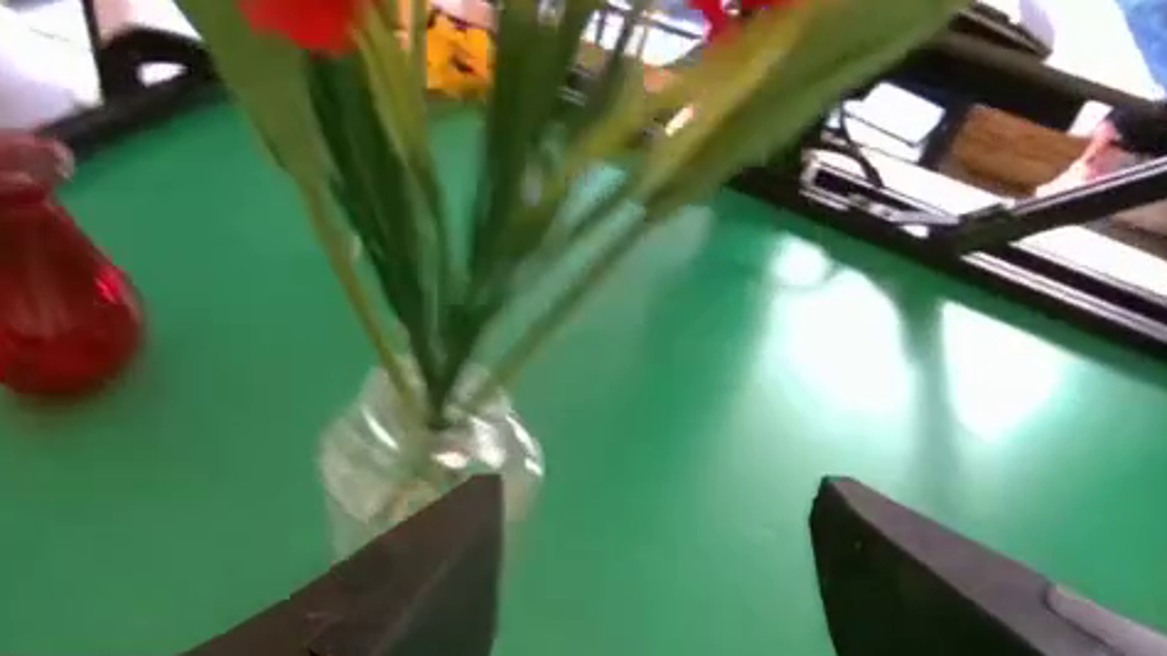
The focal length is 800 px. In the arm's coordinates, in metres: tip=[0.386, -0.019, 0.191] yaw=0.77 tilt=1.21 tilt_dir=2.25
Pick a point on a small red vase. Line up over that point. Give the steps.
Small red vase: at (55, 323)
Going straight down, the gripper lands: below the image
Offset right in the image ≈ -0.192 m
Offset up in the image ≈ 0.187 m
Image right, in the arm's axes = (cos(yaw), sin(yaw)) = (cos(0.77), sin(0.77)) = (0.718, 0.696)
Image up, in the arm's axes = (-sin(yaw), cos(yaw)) = (-0.696, 0.718)
Move = offset right × image right + offset up × image up = -0.192 × (0.718, 0.696) + 0.187 × (-0.696, 0.718) = (-0.268, 0.001) m
Target = tip + move = (0.386, -0.019) + (-0.268, 0.001) = (0.118, -0.018) m
Length of the move = √((-0.268)² + 0.001²) = 0.268 m
Lined up to begin with (within 0.02 m)? 0.268 ≥ 0.02, so no
